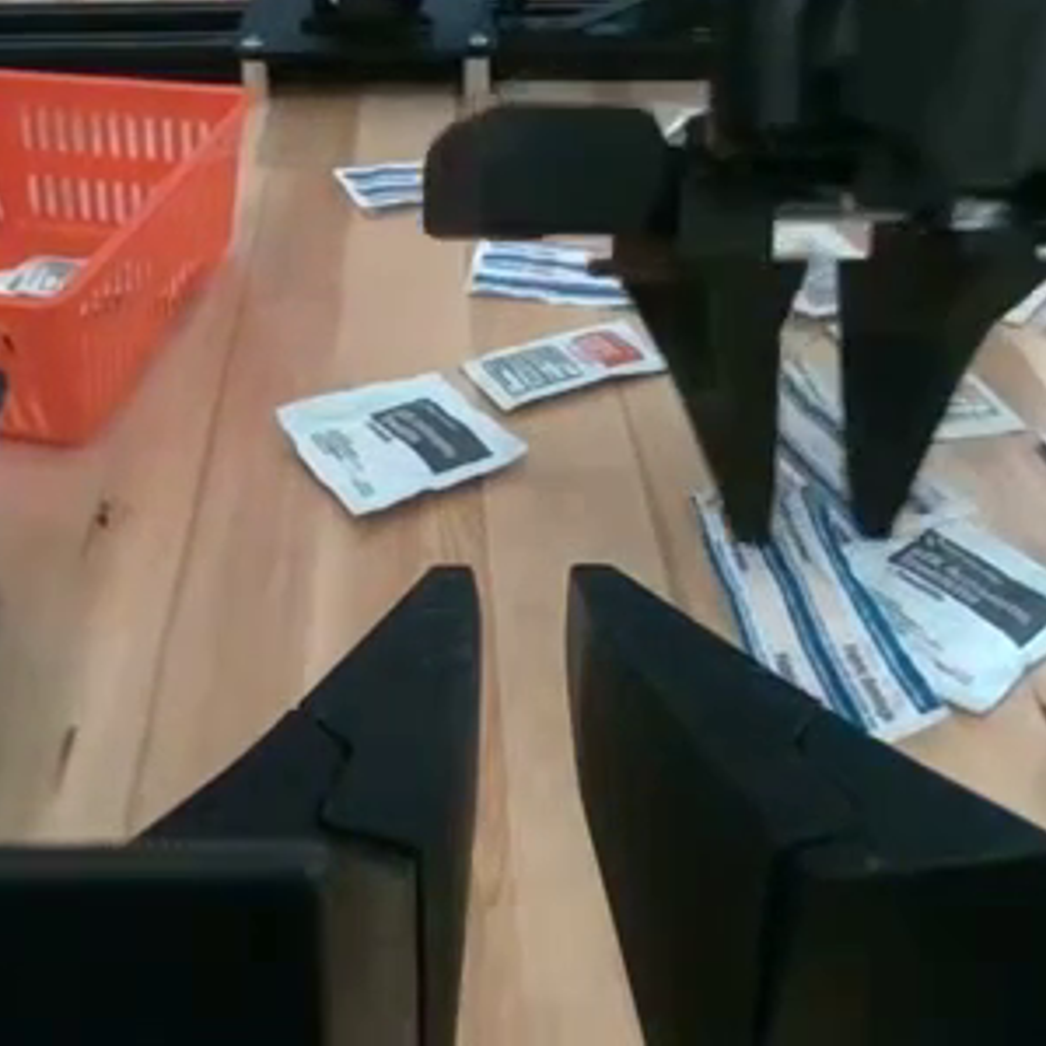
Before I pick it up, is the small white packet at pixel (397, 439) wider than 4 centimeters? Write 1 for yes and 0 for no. 1
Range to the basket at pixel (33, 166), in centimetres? 42.9 centimeters
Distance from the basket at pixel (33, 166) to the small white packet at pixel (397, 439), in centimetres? 20.0 centimeters
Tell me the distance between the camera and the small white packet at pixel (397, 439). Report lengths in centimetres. 32.9 centimeters
